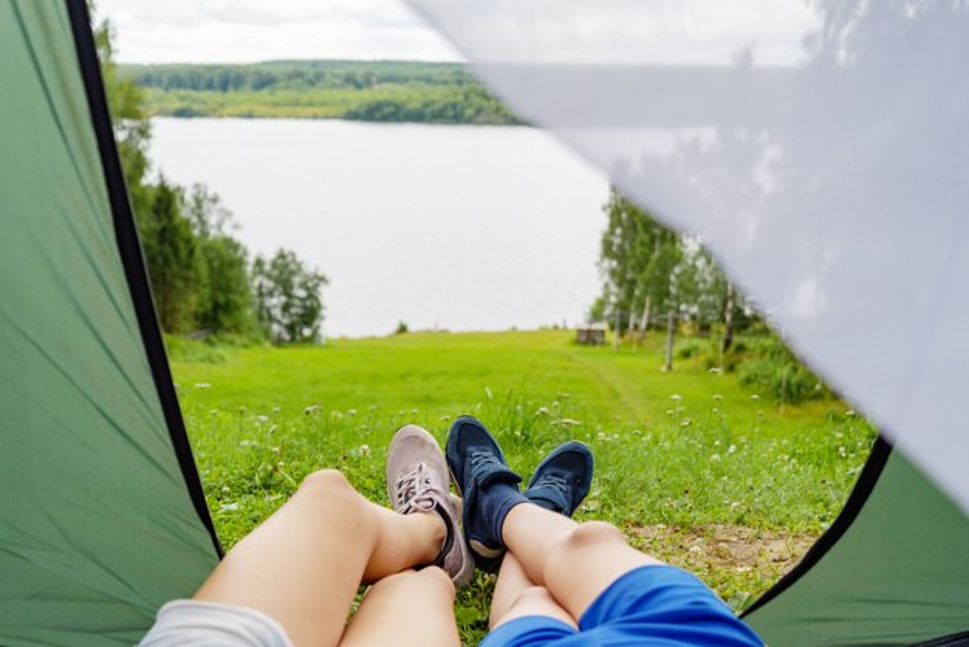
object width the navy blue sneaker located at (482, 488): 0.1 m
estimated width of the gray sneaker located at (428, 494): 0.1 m
